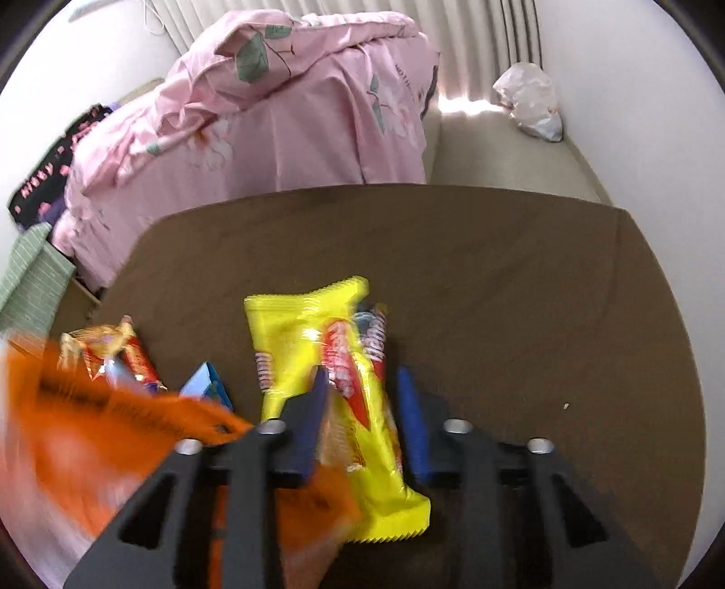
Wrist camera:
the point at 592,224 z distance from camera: 16.0 cm
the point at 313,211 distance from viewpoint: 20.9 cm
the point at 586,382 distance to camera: 10.4 cm
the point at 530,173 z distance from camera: 93.7 cm
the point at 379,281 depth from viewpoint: 16.0 cm
